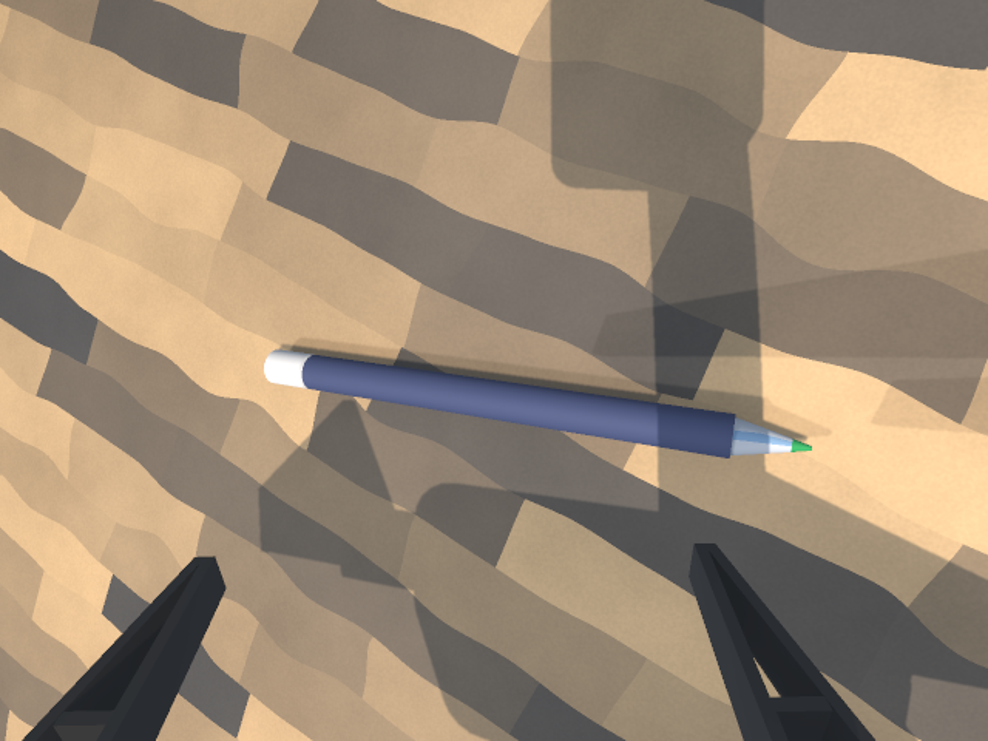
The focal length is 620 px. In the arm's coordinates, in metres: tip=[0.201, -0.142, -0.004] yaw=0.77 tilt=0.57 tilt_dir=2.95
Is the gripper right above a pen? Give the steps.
Pen: pixel (533, 405)
Spot straight below the gripper: (548, 488)
Gap right in the picture ≈ 0.000 m
Gap up in the picture ≈ 0.021 m
Picture right, in the arm's axes = (cos(yaw), sin(yaw)) = (cos(0.77), sin(0.77)) = (0.718, 0.696)
Picture up, in the arm's axes = (-sin(yaw), cos(yaw)) = (-0.696, 0.718)
Move = gap right × picture right + gap up × picture up = 0.000 × (0.718, 0.696) + 0.021 × (-0.696, 0.718) = (-0.015, 0.015) m
Goal = tip + move = (0.201, -0.142) + (-0.015, 0.015) = (0.186, -0.127) m
Distance to move = √((-0.015)² + 0.015²) = 0.021 m
Lined up (within 0.02 m)? 0.021 ≥ 0.02, so no
